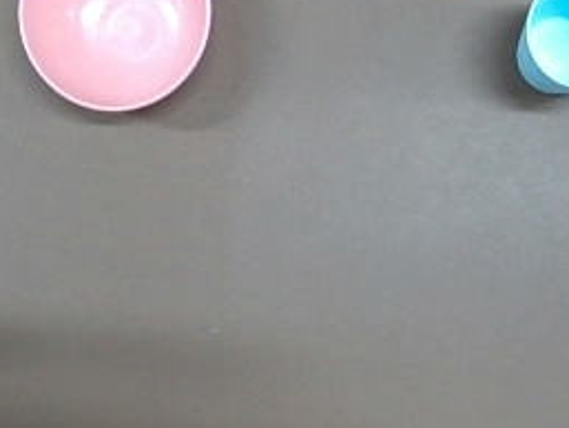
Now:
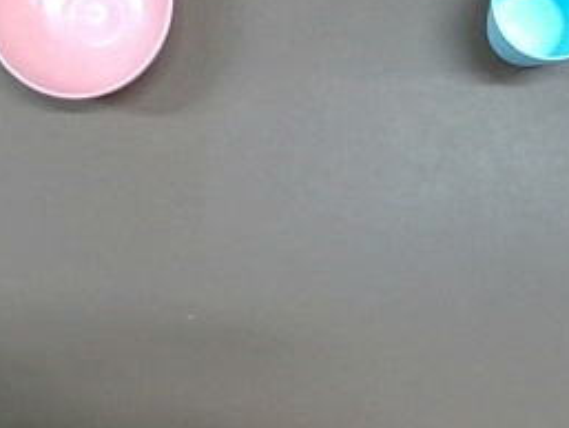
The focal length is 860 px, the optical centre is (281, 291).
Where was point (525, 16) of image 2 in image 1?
[556, 45]
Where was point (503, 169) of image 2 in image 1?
[529, 194]
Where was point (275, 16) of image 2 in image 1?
[309, 36]
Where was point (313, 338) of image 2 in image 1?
[335, 355]
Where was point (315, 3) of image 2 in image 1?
[349, 25]
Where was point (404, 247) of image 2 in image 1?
[428, 268]
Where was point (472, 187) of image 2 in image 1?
[498, 211]
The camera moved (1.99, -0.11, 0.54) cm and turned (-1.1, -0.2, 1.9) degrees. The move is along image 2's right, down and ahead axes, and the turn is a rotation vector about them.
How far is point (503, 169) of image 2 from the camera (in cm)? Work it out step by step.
Same point in image 1: (529, 194)
Lens distortion: small
Corrected for the turn = (529, 194) rotated by (1.1, 0.2, -1.9) degrees = (529, 169)
Parallax in x = 529 − 503 = 26 px
Pixels from centre = 529 − 281 = 248 px
Depth = (focal length × move right − pixels from centre × move ahead) / parallax = (860 × 1.99 − 248 × 0.54) / 26 = (1711.4 − 133.92) / 26 = 1577.48 / 26 = 60.7 cm
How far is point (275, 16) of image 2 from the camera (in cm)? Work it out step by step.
Same point in image 1: (309, 36)
Lens distortion: small
Corrected for the turn = (309, 36) rotated by (1.1, 0.2, -1.9) degrees = (303, 17)
Parallax in x = 303 − 275 = 28 px
Pixels from centre = 303 − 281 = 22 px
Depth = (focal length × move right − pixels from centre × move ahead) / parallax = (860 × 1.99 − 22 × 0.54) / 28 = (1711.4 − 11.88) / 28 = 1699.52 / 28 = 60.7 cm
